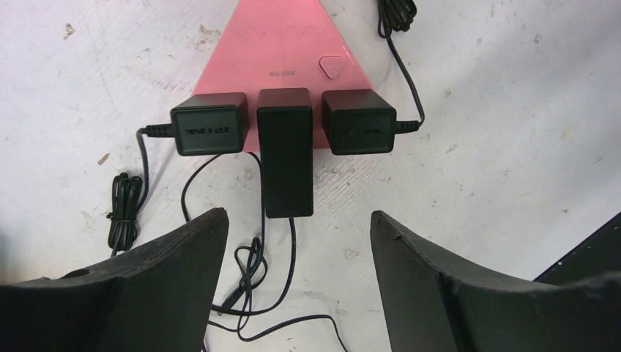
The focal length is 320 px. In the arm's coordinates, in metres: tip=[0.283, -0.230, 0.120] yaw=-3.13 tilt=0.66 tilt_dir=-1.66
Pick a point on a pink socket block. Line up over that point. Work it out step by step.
Pink socket block: at (281, 49)
Going straight down, the gripper lands at: (295, 193)
Gap right in the picture ~ -0.008 m
Gap up in the picture ~ 0.084 m
Picture right, in the arm's axes = (cos(yaw), sin(yaw)) = (cos(-3.13), sin(-3.13)) = (-1.000, -0.012)
Picture up, in the arm's axes = (-sin(yaw), cos(yaw)) = (0.012, -1.000)
Move = gap right * picture right + gap up * picture up = -0.008 * (-1.000, -0.012) + 0.084 * (0.012, -1.000) = (0.009, -0.084) m
Target = tip + move = (0.283, -0.230) + (0.009, -0.084) = (0.292, -0.314) m
Distance to move = sqrt(0.009**2 + (-0.084)**2) = 0.084 m
Lined up before the move (within 0.02 m)? 0.084 >= 0.02, so no
